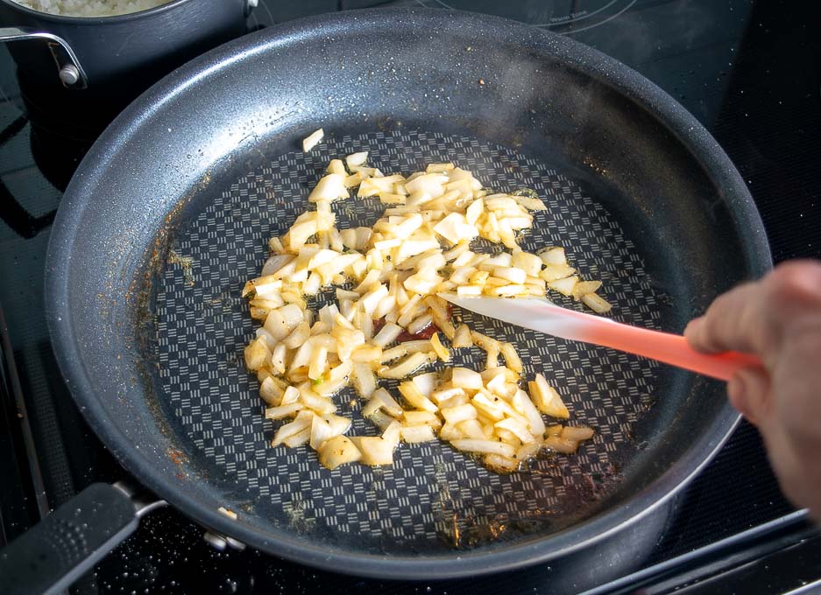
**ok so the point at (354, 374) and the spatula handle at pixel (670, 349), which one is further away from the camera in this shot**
The point at (354, 374) is farther.

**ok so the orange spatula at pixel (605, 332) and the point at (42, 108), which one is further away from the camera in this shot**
The point at (42, 108) is farther.

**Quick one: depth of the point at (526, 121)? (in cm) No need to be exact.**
Its depth is about 62 centimeters.

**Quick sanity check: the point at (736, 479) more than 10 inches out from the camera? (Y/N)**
Y

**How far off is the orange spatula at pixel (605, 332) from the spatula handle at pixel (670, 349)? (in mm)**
Around 44 millimeters, point to point.

